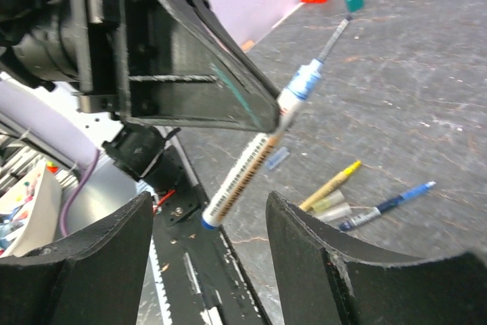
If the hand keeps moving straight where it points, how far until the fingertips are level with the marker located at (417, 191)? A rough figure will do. 9 centimetres
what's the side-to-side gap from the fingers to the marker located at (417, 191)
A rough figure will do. right 22 centimetres
